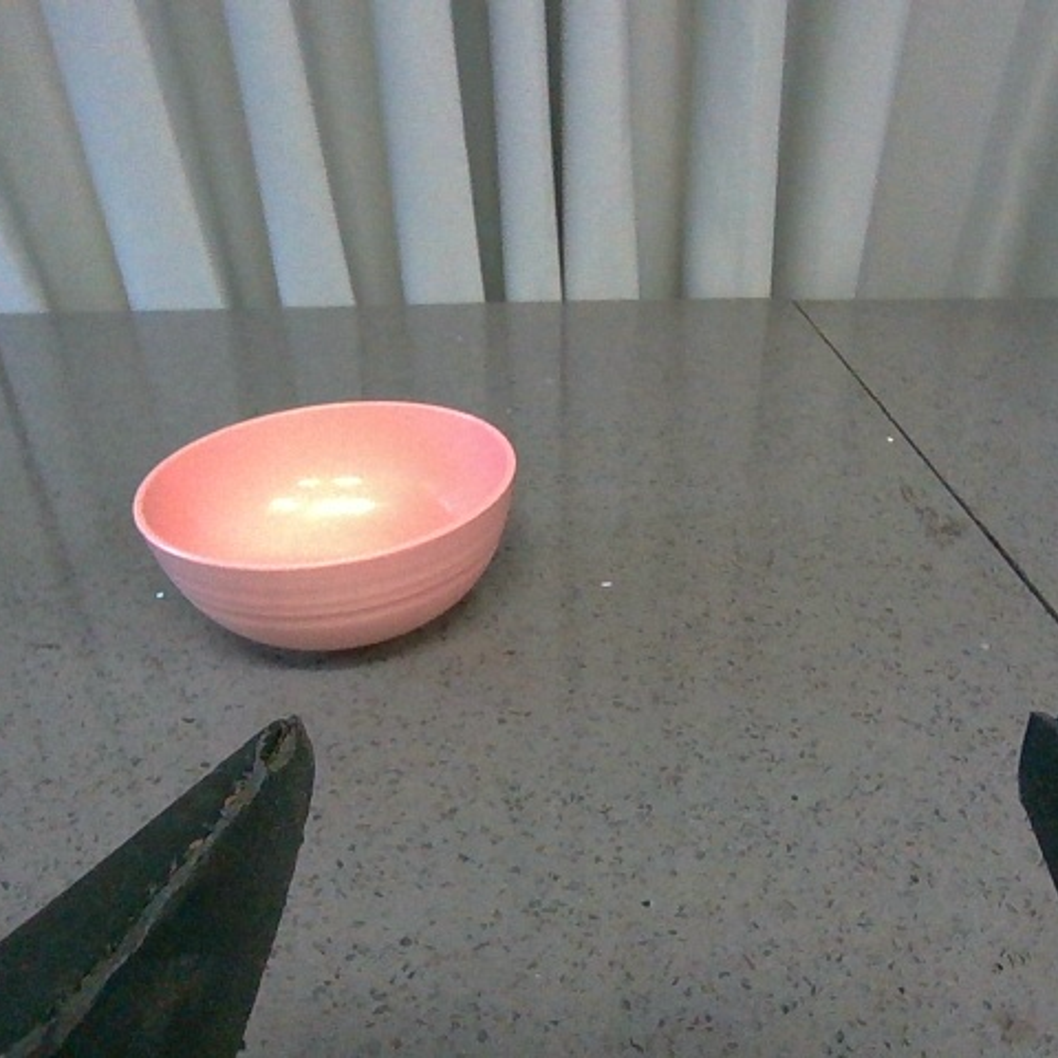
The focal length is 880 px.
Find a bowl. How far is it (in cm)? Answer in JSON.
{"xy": [329, 521], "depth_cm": 38.6}
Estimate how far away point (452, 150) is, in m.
0.65
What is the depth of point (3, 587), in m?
0.36
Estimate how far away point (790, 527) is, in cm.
39.5
